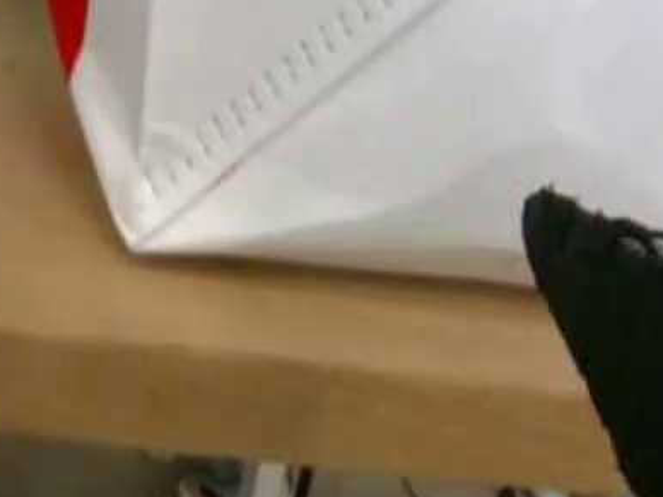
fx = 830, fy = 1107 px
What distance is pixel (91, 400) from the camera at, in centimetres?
17.2 cm

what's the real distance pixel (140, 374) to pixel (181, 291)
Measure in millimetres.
24 mm

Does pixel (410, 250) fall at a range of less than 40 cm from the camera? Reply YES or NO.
YES

